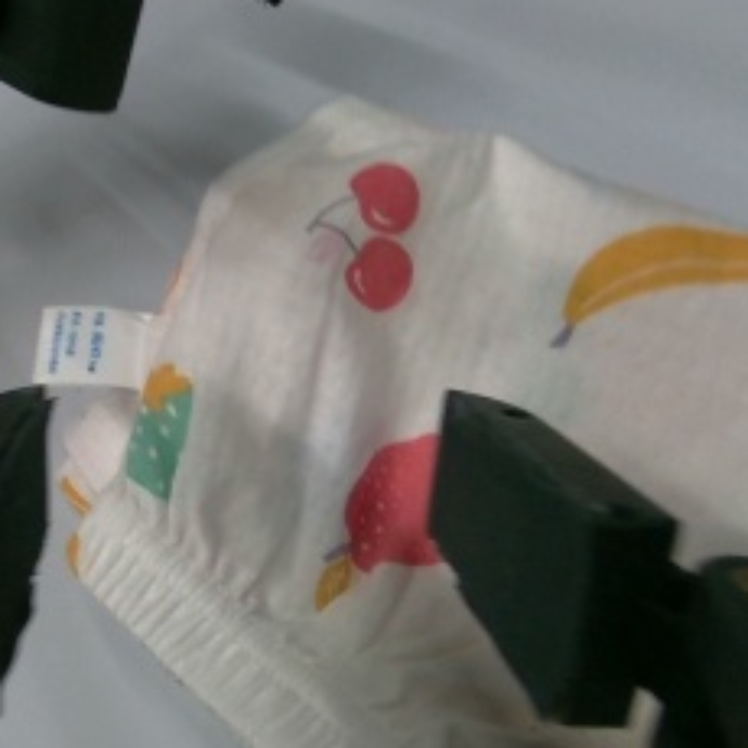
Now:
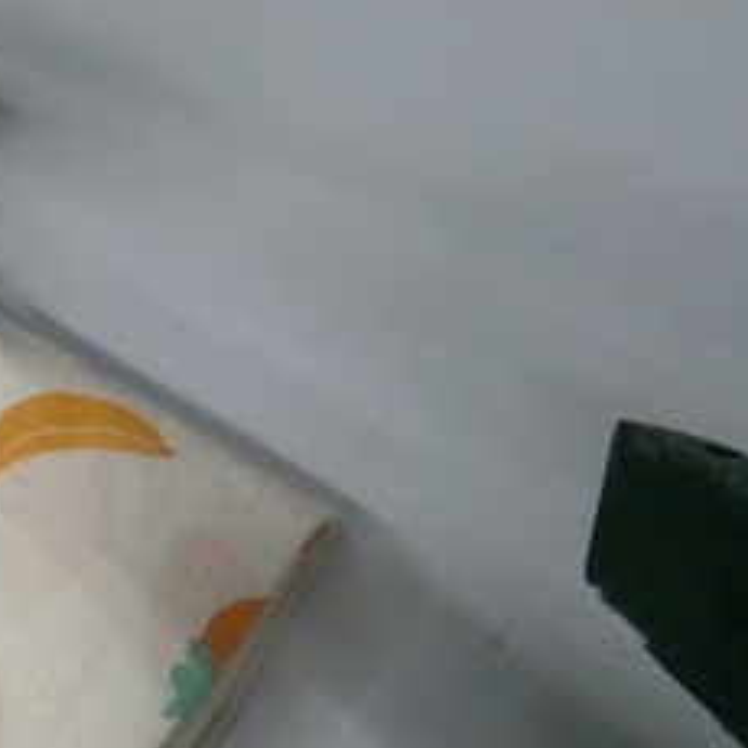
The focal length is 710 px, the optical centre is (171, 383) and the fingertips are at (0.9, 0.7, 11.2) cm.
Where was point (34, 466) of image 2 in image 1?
[665, 300]
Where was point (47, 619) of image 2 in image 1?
[684, 466]
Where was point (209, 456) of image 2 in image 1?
out of view
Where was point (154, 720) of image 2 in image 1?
out of view
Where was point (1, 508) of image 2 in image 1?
[606, 347]
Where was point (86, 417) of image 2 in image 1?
[733, 250]
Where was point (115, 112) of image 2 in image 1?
out of view
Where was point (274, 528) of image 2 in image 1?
out of view
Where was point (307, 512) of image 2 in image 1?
out of view
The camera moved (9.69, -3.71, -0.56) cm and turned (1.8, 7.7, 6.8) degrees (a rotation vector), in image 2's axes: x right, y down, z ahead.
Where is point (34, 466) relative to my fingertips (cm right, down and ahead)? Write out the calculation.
Match in image 1: (665, 300)
Lens distortion: small
Without the rotation = (665, 300) rotated by (-1.8, -7.7, -6.8) degrees = (523, 280)
Parallax in x = 523 − 34 = 489 px
Pixels from centre = 523 − 171 = 352 px
Depth = (focal length × move right − pixels from centre × move ahead) / parallax = (710 × 9.69 − 352 × (-0.56)) / 489 = (6879.9 − (-197.12)) / 489 = 7077.02 / 489 = 14.5 cm
Right of the camera = (x − centre x) × depth / focal length = (34 − 171) × 14.5 / 710 = -2.8 cm
Down from the camera = (y − centre y) × depth / focal length = (466 − 383) × 14.5 / 710 = 1.7 cm
From the fingertips = (right, down, depth) − fingertips = (-2.8, 1.7, 14.5) − (0.9, 0.7, 11.2) = (-3.7, 1.0, 3.3) cm
Is that point where the fingertips would close? no
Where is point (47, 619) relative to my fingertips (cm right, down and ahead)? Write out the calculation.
Match in image 1: (684, 466)
Lens distortion: small
Without the rotation = (684, 466) rotated by (-1.8, -7.7, -6.8) degrees = (559, 430)
Parallax in x = 559 − 47 = 512 px
Pixels from centre = 559 − 171 = 388 px
Depth = (focal length × move right − pixels from centre × move ahead) / parallax = (710 × 9.69 − 388 × (-0.56)) / 512 = (6879.9 − (-217.28)) / 512 = 7097.18 / 512 = 13.9 cm
Right of the camera = (x − centre x) × depth / focal length = (47 − 171) × 13.9 / 710 = -2.4 cm
Down from the camera = (y − centre y) × depth / focal length = (619 − 383) × 13.9 / 710 = 4.6 cm
From the fingertips = (right, down, depth) − fingertips = (-2.4, 4.6, 13.9) − (0.9, 0.7, 11.2) = (-3.3, 3.9, 2.7) cm
Is that point where the fingertips would close? no
